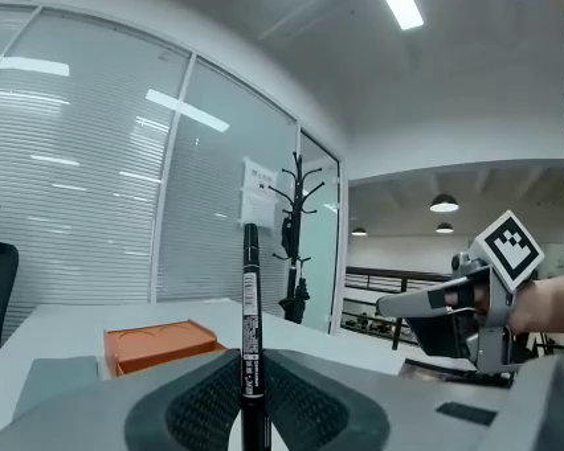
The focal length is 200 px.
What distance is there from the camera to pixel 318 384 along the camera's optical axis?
6.0 centimetres

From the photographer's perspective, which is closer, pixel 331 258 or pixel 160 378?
pixel 160 378

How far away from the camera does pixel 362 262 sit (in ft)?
14.86

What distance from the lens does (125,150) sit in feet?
2.65

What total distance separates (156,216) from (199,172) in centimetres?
37.8

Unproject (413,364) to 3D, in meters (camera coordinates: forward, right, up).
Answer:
(1.685, 1.477, -1.420)

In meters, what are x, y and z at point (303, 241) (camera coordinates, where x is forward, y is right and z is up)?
(2.001, 0.219, -0.156)

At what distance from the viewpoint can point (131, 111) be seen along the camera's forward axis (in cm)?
83.1

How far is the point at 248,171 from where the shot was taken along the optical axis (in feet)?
4.63

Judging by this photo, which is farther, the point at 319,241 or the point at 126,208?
the point at 319,241

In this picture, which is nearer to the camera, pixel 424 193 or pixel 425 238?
pixel 424 193

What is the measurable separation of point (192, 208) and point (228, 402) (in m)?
1.14

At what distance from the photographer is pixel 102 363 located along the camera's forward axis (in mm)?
288

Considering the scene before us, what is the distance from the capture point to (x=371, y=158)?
2596 mm

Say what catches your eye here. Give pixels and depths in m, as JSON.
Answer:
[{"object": "box", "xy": [160, 344], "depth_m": 0.346}, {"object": "pen", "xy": [250, 349], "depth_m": 0.096}]

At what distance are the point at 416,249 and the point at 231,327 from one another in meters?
4.45

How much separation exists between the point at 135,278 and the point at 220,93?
134.4 cm

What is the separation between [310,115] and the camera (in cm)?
218.9
